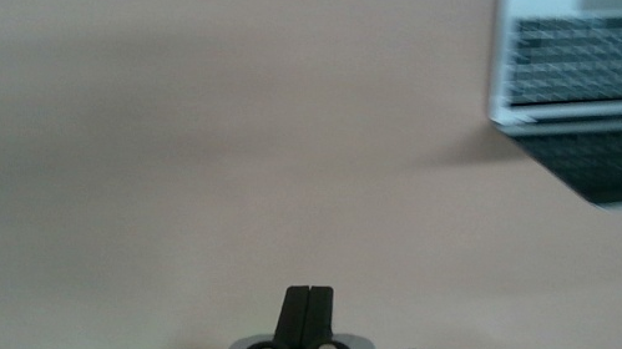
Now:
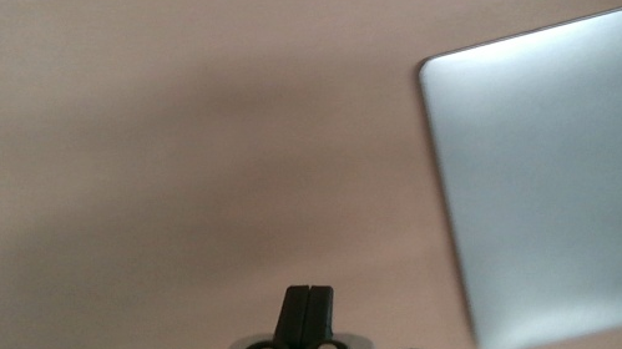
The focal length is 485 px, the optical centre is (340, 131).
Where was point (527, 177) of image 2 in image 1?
[550, 14]
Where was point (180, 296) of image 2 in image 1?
[332, 43]
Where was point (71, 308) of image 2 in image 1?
[262, 37]
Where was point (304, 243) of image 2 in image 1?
[416, 26]
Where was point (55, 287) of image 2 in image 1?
[257, 19]
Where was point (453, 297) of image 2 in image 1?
[488, 82]
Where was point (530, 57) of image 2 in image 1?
out of view
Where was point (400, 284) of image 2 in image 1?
[461, 67]
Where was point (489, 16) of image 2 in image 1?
out of view
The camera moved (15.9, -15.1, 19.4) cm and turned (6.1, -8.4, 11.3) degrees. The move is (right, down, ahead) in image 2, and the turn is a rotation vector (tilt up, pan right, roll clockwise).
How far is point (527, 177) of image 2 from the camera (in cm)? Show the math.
Match in image 1: (550, 14)
Lens distortion: small
Without the rotation = (550, 14) rotated by (-6.1, 8.4, -11.3) degrees = (609, 13)
Disparity in y = 13 − 177 = -164 px
Pixels from centre = 13 − 131 = -118 px
Depth = (focal length × move down − pixels from centre × move ahead) / disparity = (485 × (-15.1) − (-118) × 19.4) / (-164) = (-7323.5 − (-2289.2)) / (-164) = -5034.3 / (-164) = 30.7 cm
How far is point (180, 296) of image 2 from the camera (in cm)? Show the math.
Match in image 1: (332, 43)
Lens distortion: small
Without the rotation = (332, 43) rotated by (-6.1, 8.4, -11.3) degrees = (391, 91)
Disparity in x = 391 − 180 = 211 px
Pixels from centre = 391 − 340 = 51 px
Depth = (focal length × move right − pixels from centre × move ahead) / disparity = (485 × 15.9 − 51 × 19.4) / 211 = (7711.5 − 989.4) / 211 = 6722.1 / 211 = 31.9 cm
